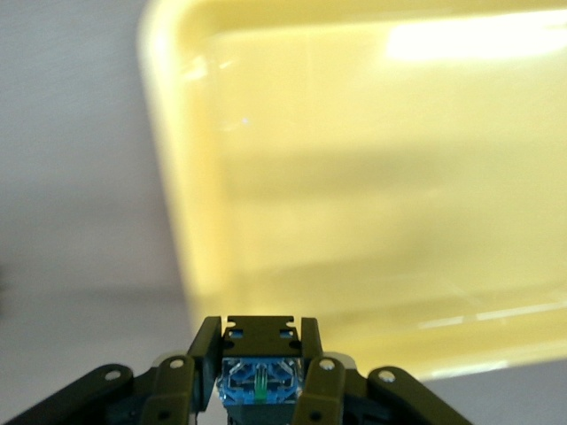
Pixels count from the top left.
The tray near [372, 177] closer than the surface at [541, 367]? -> yes
